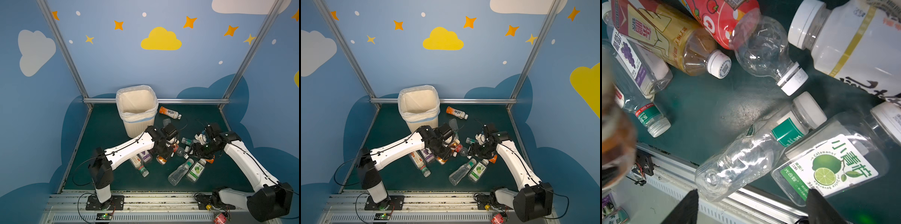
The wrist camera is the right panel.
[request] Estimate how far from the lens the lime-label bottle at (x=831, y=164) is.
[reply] 17.8 centimeters
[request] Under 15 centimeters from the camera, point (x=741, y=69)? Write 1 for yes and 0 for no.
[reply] 0
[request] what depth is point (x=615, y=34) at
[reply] 26.3 centimeters
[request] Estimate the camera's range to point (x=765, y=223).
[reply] 30.4 centimeters
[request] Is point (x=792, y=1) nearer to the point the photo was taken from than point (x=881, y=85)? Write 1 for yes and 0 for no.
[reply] 0
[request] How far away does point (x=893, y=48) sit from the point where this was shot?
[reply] 11.7 centimeters
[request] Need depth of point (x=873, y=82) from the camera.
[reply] 13.0 centimeters
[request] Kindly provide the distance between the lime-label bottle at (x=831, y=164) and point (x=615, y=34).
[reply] 38.3 centimeters
